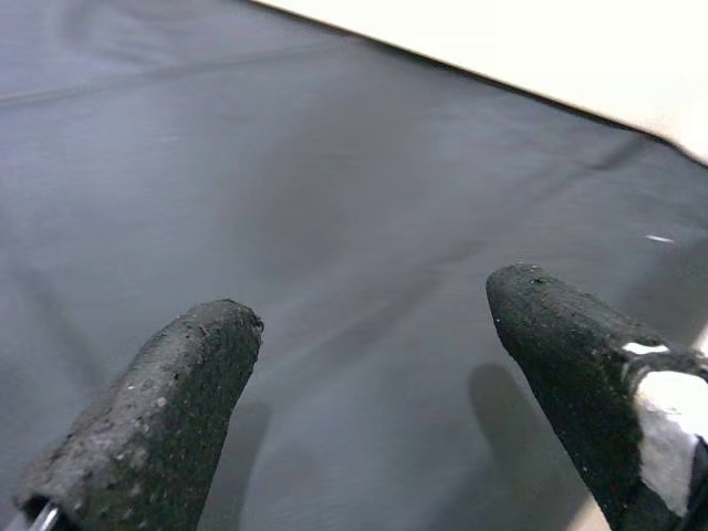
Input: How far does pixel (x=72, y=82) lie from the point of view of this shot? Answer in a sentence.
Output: The depth is 261 mm.
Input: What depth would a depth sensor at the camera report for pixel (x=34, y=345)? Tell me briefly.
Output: Estimated at 145 mm.
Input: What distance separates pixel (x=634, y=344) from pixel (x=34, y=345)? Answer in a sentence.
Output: The distance is about 166 mm.
